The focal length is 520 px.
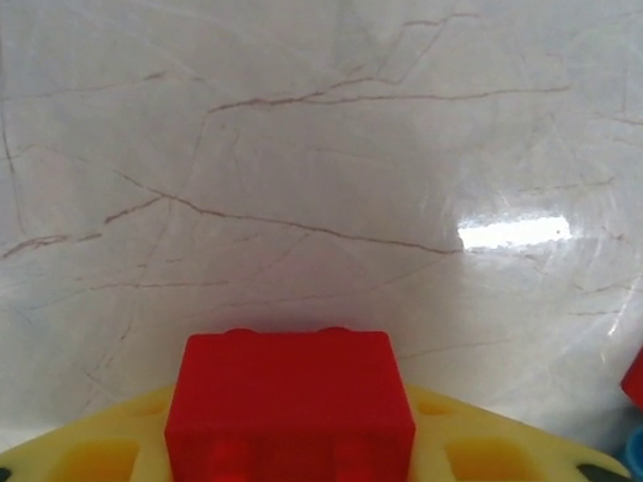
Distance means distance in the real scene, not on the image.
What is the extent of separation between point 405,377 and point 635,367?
0.041 meters

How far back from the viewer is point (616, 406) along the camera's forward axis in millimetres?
102

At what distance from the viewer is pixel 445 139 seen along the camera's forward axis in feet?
0.243

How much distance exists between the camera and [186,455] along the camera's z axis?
0.065 metres

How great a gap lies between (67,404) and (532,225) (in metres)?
0.085

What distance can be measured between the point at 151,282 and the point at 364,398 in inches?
1.47

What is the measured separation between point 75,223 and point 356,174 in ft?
0.140

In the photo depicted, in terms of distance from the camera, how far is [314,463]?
2.65 inches

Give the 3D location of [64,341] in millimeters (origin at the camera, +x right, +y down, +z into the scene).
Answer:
(-43, 17, 85)

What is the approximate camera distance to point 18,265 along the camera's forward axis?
0.254 feet

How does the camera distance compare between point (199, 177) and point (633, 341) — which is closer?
point (199, 177)

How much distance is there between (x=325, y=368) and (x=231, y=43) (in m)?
0.047

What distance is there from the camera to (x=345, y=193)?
7.6 centimetres

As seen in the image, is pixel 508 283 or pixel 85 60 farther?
pixel 508 283

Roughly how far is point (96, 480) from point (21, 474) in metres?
0.011

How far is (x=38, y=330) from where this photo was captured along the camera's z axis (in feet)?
0.273

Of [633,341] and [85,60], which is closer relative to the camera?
[85,60]

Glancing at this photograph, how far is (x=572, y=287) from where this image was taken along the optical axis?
0.088 metres

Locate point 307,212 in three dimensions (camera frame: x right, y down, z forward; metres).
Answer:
(-0.002, -0.004, 0.077)

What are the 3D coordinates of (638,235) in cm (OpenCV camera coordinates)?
(5.0, -0.1, 8.4)

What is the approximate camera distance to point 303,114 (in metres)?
0.070
